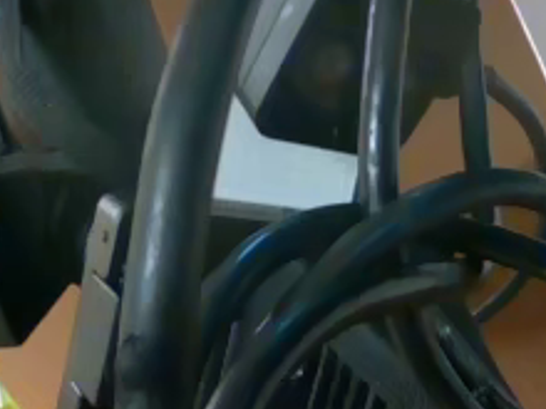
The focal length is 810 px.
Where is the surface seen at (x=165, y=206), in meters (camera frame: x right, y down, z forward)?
(-0.011, 0.000, 0.078)

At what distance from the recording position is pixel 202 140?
0.080m

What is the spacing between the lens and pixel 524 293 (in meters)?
0.882

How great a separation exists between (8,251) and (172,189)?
0.640 feet

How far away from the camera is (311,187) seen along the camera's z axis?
0.590ft

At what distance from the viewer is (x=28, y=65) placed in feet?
0.725

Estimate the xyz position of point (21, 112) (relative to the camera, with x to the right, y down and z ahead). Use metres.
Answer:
(-0.074, -0.027, 0.230)

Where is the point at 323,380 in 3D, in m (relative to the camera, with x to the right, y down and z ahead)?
(0.009, 0.033, 0.153)

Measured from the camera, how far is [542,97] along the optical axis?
3.673 feet

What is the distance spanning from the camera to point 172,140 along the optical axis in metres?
0.079

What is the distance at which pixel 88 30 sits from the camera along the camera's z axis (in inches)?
8.99

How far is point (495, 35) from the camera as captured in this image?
1.083 meters

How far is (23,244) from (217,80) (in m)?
0.197

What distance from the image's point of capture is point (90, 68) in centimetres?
23.0
